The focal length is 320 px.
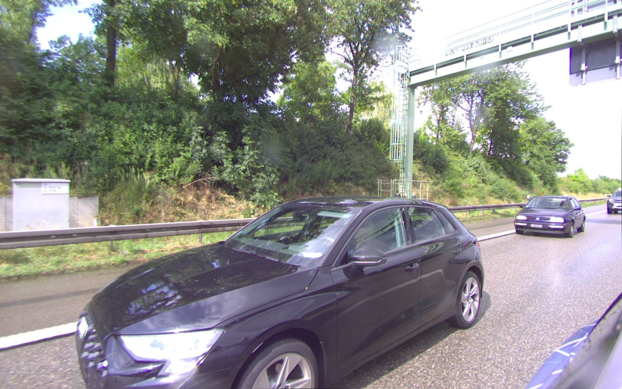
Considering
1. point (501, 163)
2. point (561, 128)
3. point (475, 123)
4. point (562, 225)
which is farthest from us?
point (561, 128)

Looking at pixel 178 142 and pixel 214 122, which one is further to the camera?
pixel 214 122

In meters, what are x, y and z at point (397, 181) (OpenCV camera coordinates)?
(5.01, -0.48, 17.88)

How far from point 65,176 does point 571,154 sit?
59821 mm

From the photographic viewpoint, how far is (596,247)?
8.65m

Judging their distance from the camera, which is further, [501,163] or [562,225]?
[501,163]

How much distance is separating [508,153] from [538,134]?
1352cm

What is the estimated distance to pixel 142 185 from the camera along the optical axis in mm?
10643

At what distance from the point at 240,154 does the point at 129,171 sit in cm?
397

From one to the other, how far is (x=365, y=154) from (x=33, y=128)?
16.7m

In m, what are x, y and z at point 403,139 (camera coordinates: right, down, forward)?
(5.21, -2.65, 17.29)

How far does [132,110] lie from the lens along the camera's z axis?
12.6m

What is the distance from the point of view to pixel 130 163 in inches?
438

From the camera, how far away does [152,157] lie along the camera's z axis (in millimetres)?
11717

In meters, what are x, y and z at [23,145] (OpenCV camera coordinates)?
(-8.45, -1.30, 9.58)

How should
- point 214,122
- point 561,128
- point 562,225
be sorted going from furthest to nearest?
point 561,128 → point 214,122 → point 562,225

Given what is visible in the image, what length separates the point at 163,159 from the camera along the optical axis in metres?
11.4

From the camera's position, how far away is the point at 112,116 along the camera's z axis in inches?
461

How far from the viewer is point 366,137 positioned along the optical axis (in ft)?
75.6

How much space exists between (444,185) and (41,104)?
23.9 metres

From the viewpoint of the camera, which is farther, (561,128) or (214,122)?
(561,128)

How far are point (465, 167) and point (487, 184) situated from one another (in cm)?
268

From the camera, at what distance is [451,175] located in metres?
26.6
